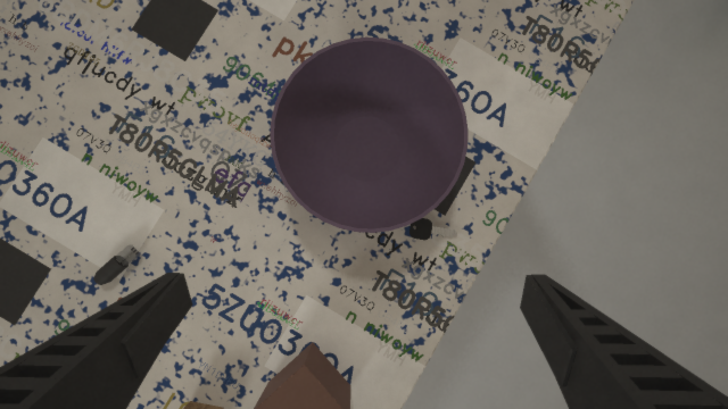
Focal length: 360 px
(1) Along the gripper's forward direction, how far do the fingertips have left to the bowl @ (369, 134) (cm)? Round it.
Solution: 24 cm
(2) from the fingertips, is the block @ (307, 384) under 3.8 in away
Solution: no
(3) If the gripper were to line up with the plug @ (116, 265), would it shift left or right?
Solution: left
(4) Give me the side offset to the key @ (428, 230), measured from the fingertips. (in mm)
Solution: right 54 mm
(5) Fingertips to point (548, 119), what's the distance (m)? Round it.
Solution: 0.32 m
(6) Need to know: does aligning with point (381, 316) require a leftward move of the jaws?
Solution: no
